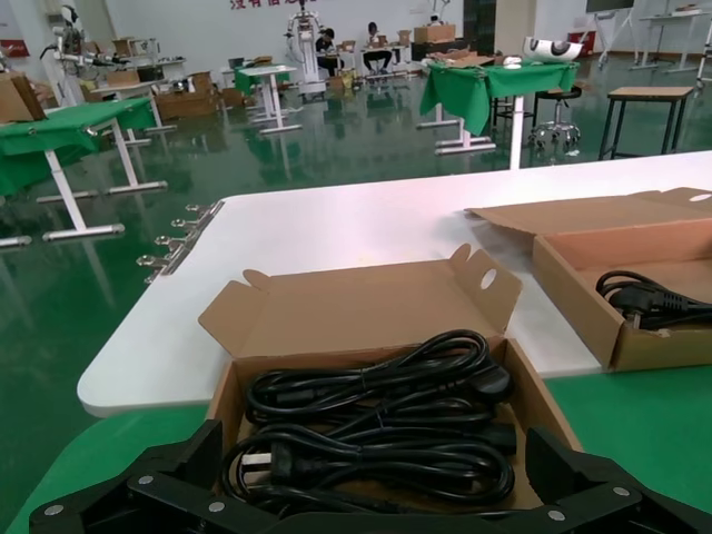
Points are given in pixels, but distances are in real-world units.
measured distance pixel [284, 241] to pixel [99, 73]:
5.498 meters.
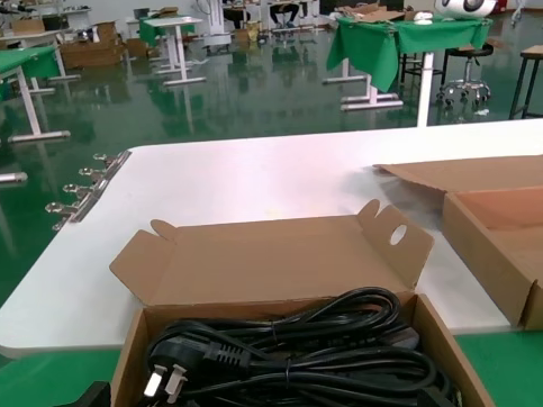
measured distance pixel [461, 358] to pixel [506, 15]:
6.686 meters.
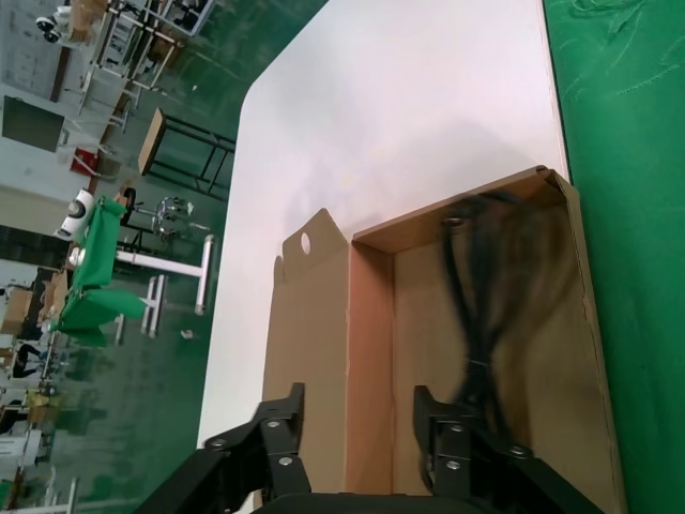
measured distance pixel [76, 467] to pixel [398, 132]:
4.706 meters.
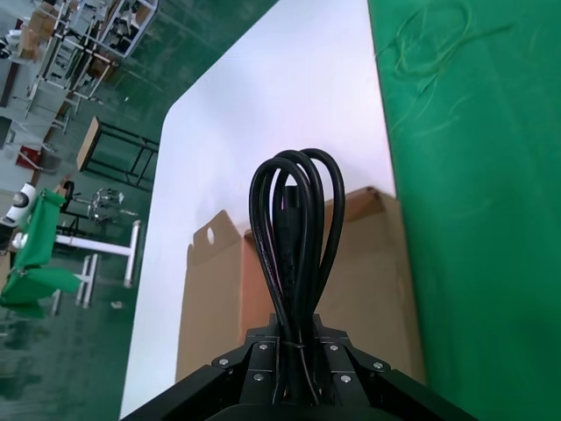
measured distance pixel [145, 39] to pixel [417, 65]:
4.048 meters.
